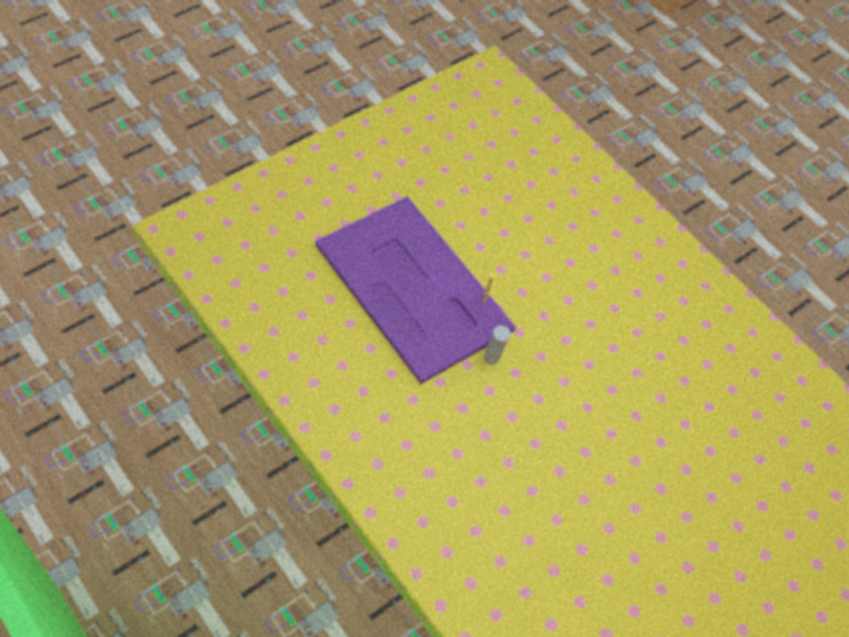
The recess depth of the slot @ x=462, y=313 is 6 millimeters.
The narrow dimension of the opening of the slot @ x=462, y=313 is 15 millimeters.
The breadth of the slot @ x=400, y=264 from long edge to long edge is 36 millimeters.
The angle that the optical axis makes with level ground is 57°.
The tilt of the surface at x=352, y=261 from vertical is 90°.
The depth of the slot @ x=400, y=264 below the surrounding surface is 4 millimeters.
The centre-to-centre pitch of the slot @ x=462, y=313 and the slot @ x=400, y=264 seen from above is 92 millimeters.
